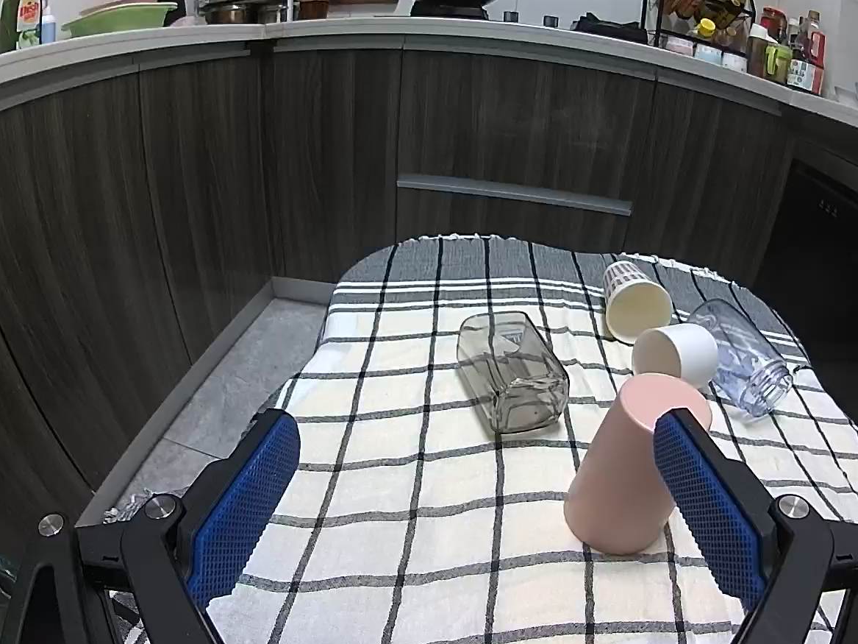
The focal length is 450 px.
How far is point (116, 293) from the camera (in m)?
0.62
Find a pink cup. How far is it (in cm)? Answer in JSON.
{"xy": [618, 472], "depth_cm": 23.2}
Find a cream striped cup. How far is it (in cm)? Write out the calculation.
Position in the image: (637, 296)
Endpoints: (604, 312), (658, 284)
Apparent size = sqrt((658 - 604)^2 + (312 - 284)^2) = 61 px
True size: about 6.4 cm
Depth = focal length * true size / apparent size = 450 * 6.4 / 61 = 47.2 cm
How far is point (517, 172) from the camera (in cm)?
107.0
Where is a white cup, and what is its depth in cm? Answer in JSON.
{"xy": [677, 351], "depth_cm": 35.9}
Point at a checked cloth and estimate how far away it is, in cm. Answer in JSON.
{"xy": [409, 524], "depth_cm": 26.4}
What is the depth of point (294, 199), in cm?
115.9
